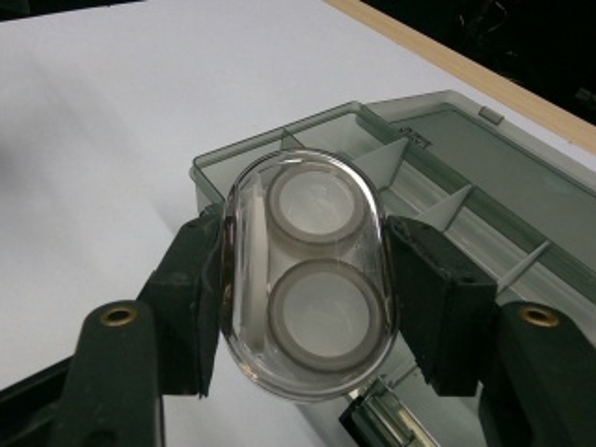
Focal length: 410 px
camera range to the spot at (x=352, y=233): 8.6 centimeters
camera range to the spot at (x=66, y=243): 22.1 centimeters
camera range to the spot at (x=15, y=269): 20.6 centimeters
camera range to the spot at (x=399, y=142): 25.6 centimeters
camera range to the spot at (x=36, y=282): 20.2 centimeters
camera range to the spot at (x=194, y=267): 7.3 centimeters
